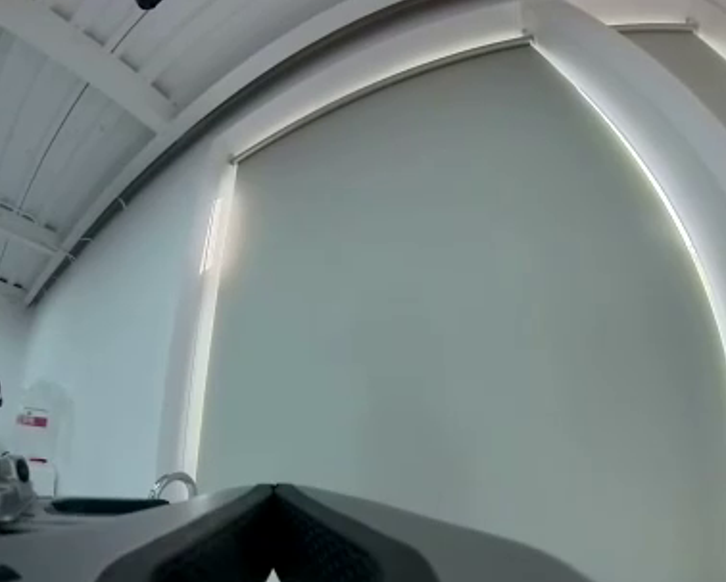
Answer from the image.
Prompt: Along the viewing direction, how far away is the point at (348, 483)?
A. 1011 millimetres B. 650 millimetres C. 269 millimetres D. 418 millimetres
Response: B

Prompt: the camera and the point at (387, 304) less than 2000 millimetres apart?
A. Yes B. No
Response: A

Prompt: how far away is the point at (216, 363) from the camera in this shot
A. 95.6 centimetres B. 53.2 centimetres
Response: A

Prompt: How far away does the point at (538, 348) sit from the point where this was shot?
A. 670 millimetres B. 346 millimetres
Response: A

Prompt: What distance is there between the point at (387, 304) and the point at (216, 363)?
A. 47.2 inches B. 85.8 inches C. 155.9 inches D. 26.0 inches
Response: D

